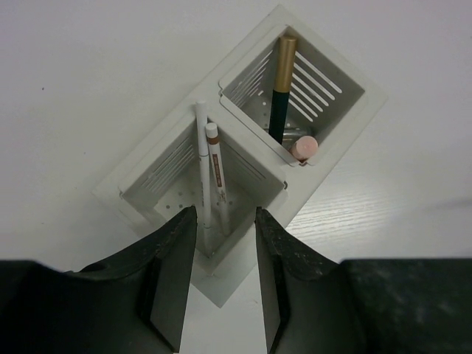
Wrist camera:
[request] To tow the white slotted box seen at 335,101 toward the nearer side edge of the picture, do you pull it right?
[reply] yes
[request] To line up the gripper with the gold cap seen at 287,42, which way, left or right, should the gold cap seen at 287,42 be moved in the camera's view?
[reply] left
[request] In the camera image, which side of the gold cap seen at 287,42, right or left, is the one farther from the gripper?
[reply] right
